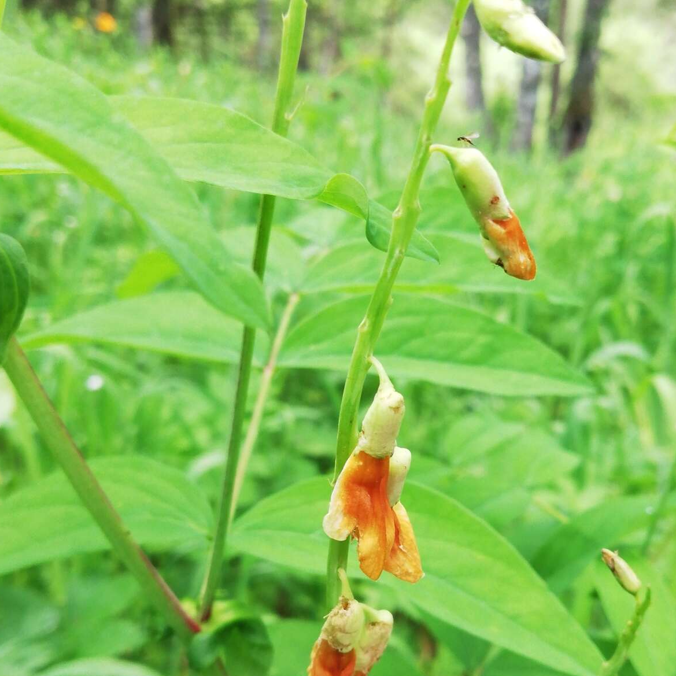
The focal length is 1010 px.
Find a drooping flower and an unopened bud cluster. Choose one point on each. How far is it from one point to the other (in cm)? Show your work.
Drooping flower: at (376, 494), depth ≈ 15.0 cm
Unopened bud cluster: at (509, 2), depth ≈ 13.7 cm
Offset in the image plane ≈ 7.0 cm
Depth offset = 15.0 - 13.7 = 1.3 cm
Distance = √(offset in the image plane² + depth offset²) = √(7.0² + 1.3²) = 7.1 cm
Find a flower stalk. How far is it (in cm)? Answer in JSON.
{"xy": [350, 435], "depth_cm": 15.4}
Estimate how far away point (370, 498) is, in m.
0.15
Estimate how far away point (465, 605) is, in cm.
17.4
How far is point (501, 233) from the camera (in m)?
0.15
